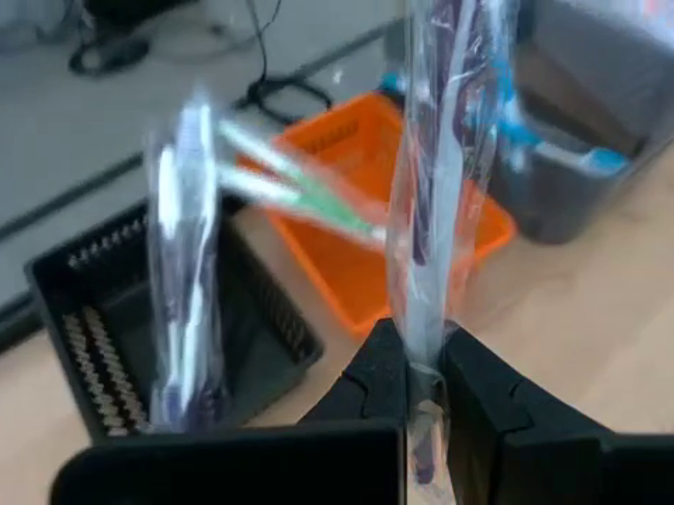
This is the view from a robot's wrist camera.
Depth reading at the black bin at pixel (91, 349)?
=> Approximately 10.5 inches
Estimate the distance from the camera to the surface at (240, 400).
=> Approximately 10.6 inches
Can you estimate how far the surface at (353, 56) is from the black bin at pixel (91, 349)?
=> Approximately 69.9 inches
the surface at (353, 56) or the surface at (197, 128) nearer to camera
=> The surface at (197, 128)
How much farther off is the surface at (357, 307) than the surface at (243, 420)?
=> Approximately 2.0 inches
